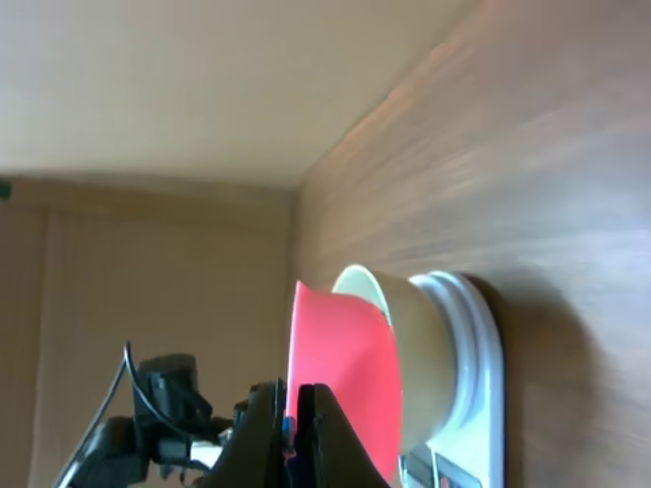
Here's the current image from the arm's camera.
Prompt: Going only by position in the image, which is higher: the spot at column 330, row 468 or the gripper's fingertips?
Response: the gripper's fingertips

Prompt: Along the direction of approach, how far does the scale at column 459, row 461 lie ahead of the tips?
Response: 0.177 m

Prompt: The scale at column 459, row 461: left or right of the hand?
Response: right

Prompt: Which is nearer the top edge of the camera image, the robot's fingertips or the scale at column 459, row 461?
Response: the robot's fingertips

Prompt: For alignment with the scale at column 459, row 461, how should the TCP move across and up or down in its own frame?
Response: right 0.130 m; down 0.236 m

